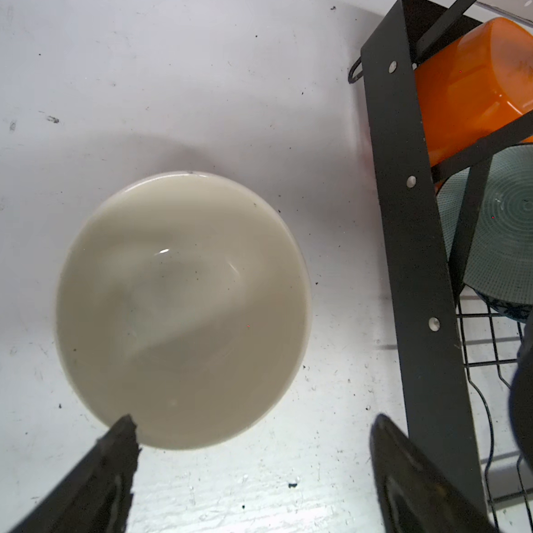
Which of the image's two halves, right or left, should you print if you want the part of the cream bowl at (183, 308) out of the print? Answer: Right.
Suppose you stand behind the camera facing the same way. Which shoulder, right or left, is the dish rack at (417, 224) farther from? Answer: Left.
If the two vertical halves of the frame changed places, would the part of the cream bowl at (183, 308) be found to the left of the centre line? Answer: No.
